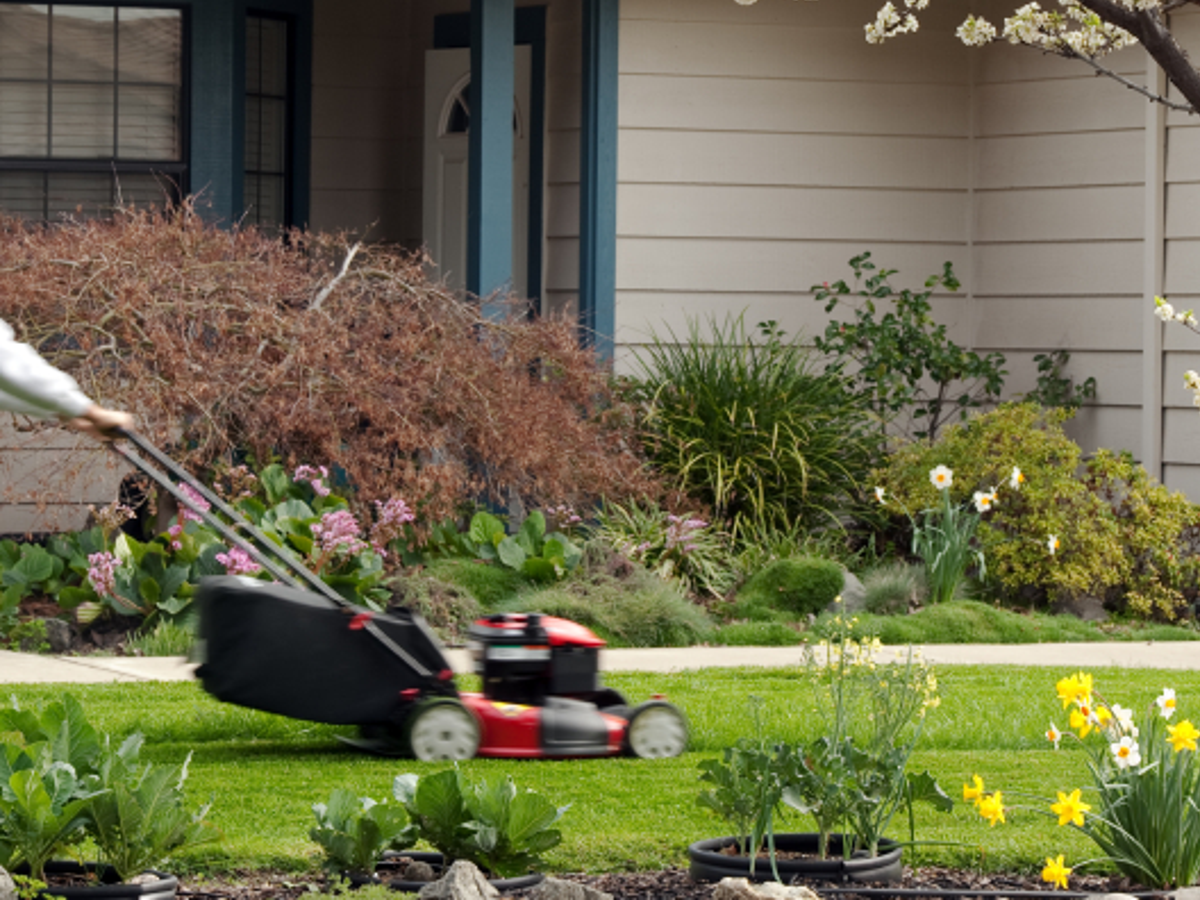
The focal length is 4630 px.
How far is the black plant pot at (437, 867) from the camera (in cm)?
980.5
